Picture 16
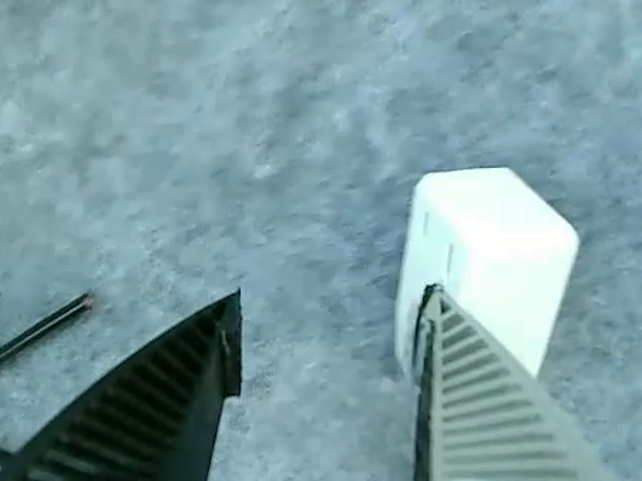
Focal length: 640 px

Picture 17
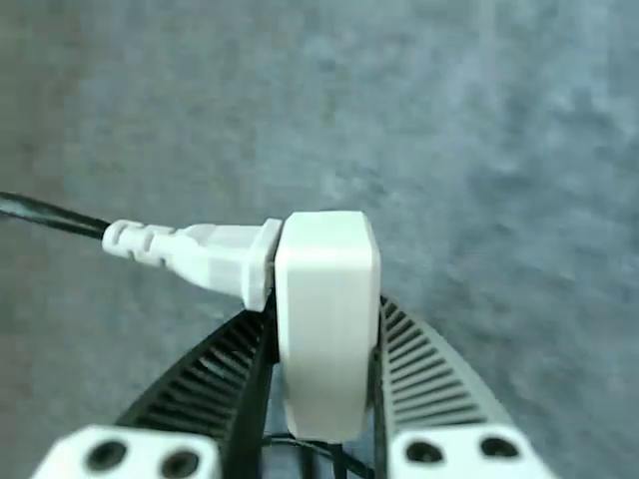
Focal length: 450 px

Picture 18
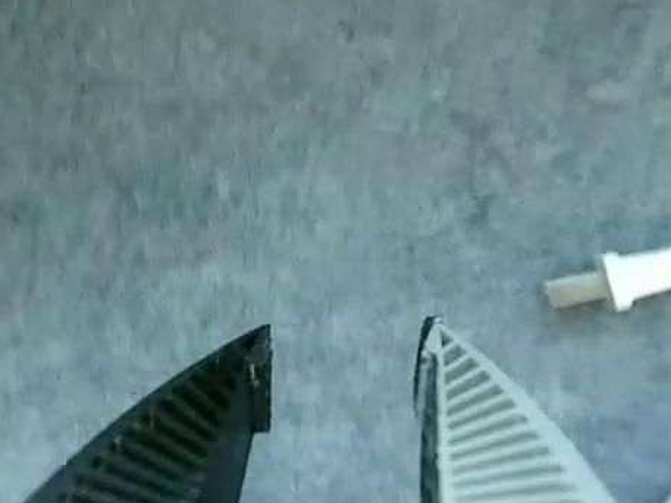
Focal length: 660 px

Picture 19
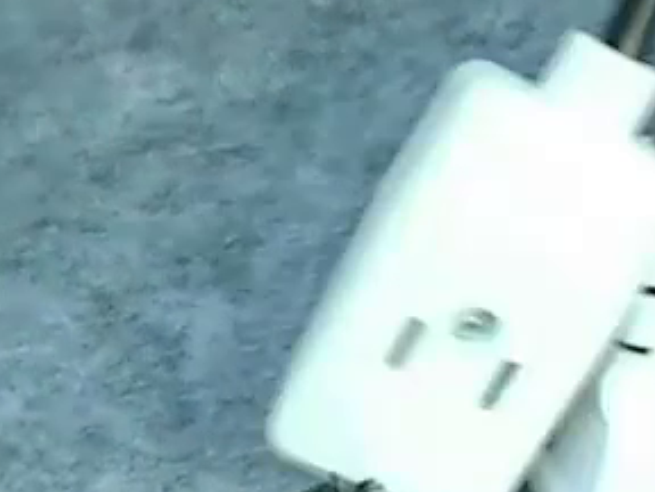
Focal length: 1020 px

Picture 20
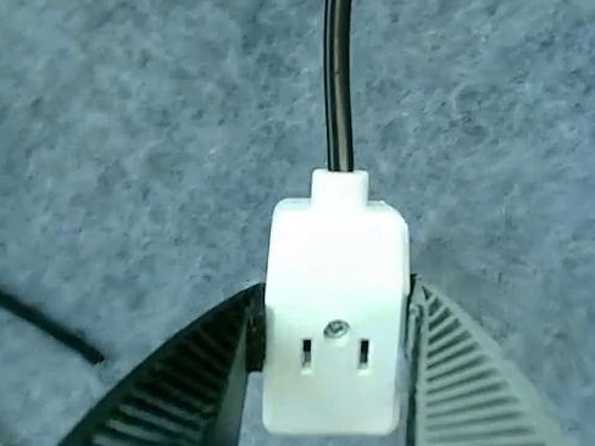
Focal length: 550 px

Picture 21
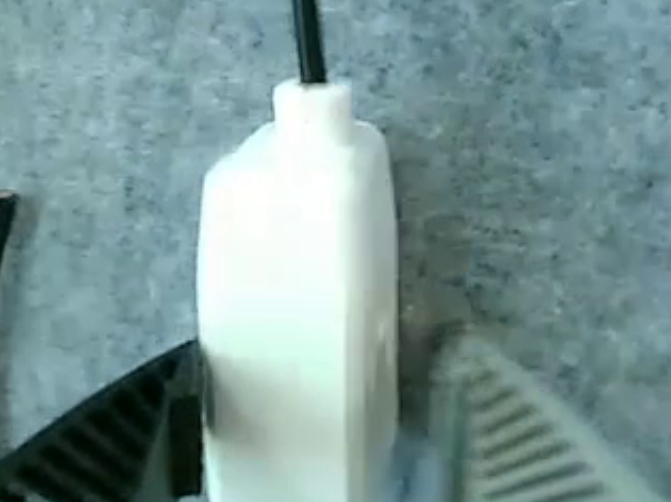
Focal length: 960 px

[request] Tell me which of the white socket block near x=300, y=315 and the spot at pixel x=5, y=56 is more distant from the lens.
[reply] spot at pixel x=5, y=56
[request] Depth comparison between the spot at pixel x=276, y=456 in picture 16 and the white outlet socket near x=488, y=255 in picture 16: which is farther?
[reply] spot at pixel x=276, y=456 in picture 16
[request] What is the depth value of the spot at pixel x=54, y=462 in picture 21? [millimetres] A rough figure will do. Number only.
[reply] 99
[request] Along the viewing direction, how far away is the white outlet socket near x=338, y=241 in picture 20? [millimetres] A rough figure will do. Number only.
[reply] 117
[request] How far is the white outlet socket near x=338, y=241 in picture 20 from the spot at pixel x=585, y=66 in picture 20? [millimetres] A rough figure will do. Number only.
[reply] 82
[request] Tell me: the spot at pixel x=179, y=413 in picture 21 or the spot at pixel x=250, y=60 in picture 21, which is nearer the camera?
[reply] spot at pixel x=179, y=413 in picture 21
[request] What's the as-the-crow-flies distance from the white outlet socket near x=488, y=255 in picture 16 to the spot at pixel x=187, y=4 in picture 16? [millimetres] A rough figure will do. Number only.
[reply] 76
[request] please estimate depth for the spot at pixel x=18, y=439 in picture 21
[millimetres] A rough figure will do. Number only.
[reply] 193
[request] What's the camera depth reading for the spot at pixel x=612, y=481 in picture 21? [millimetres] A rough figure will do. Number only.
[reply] 95
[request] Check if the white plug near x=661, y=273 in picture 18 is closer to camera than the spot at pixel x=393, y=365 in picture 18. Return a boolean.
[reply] true
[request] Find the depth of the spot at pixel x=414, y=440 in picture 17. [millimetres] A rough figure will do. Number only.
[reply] 76
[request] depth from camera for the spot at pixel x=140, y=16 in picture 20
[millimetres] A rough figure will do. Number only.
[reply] 148
